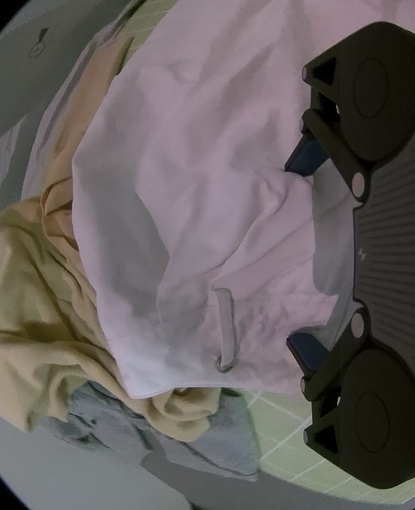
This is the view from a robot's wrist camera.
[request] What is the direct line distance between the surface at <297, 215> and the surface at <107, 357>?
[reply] 17.2 cm.
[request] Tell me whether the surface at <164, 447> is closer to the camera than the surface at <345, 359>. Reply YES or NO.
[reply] NO.
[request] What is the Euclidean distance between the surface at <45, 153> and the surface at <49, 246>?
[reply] 17.6 cm.
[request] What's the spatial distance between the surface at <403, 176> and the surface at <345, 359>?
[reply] 5.5 cm.
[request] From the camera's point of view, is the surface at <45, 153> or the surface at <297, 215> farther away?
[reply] The surface at <45, 153>.
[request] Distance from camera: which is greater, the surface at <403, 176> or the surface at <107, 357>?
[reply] The surface at <107, 357>.
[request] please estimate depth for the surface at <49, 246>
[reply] 18.9 cm.
